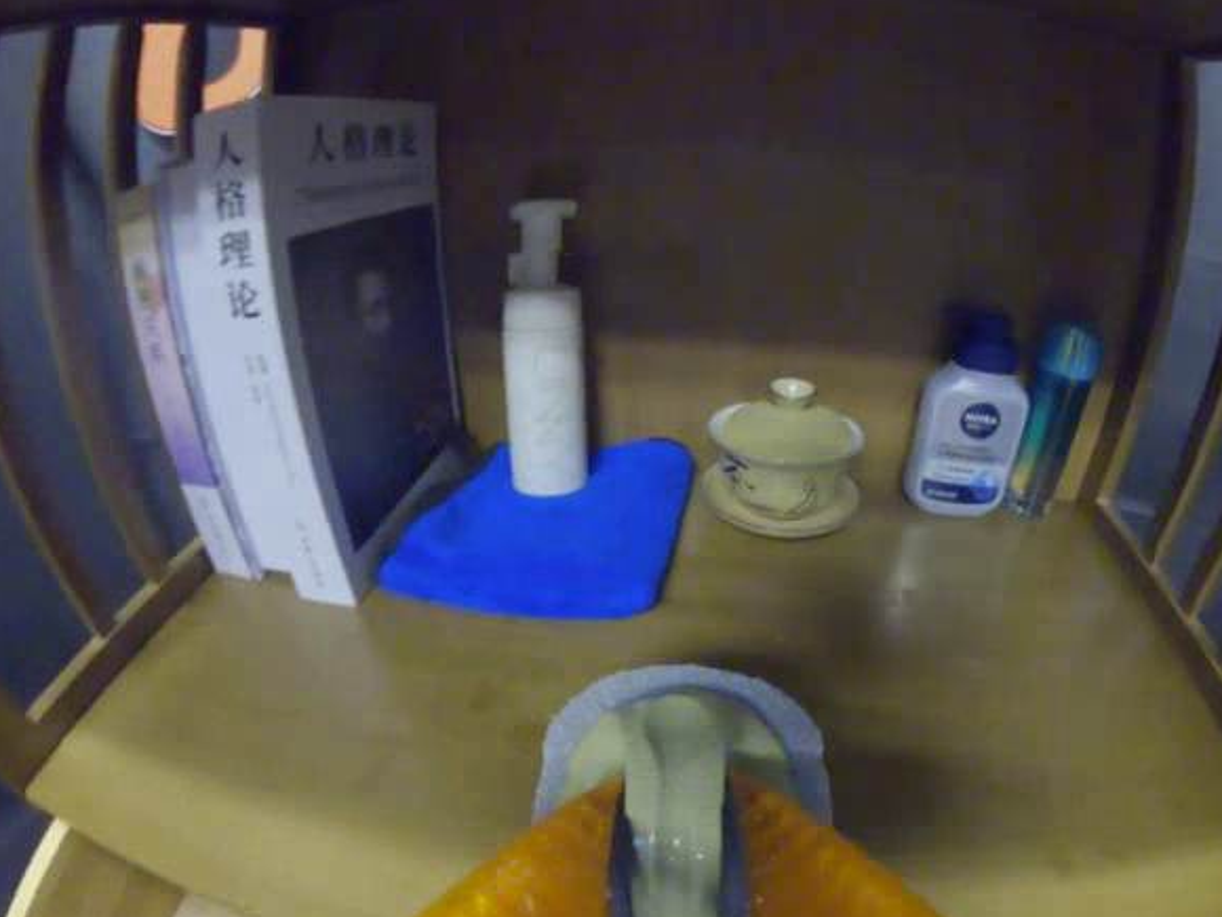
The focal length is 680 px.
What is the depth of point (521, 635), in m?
0.29
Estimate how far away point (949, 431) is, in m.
0.36
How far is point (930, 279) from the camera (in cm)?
34.1
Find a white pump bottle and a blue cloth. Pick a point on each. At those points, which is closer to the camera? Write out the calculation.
White pump bottle: at (548, 428), depth: about 36.3 cm
Blue cloth: at (521, 555), depth: about 31.4 cm
Depths: 31.4 < 36.3
Closer: blue cloth
